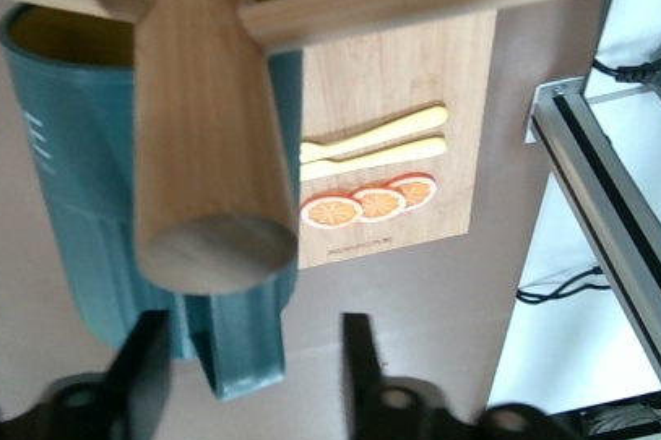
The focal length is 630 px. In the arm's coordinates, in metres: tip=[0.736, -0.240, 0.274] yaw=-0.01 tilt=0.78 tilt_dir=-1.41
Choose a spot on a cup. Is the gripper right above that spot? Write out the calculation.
Cup: pixel (117, 174)
Where the gripper would land: (253, 370)
Offset right in the picture ≈ -0.024 m
Offset up in the picture ≈ 0.050 m
Picture right, in the arm's axes = (cos(yaw), sin(yaw)) = (cos(-0.01), sin(-0.01)) = (1.000, -0.010)
Picture up, in the arm's axes = (-sin(yaw), cos(yaw)) = (0.010, 1.000)
Move = offset right * picture right + offset up * picture up = -0.024 * (1.000, -0.010) + 0.050 * (0.010, 1.000) = (-0.024, 0.050) m
New position = tip + move = (0.736, -0.240) + (-0.024, 0.050) = (0.712, -0.190) m
Length of the move = sqrt((-0.024)^2 + 0.050^2) = 0.055 m
Lined up (within 0.02 m)? 0.055 >= 0.02, so no
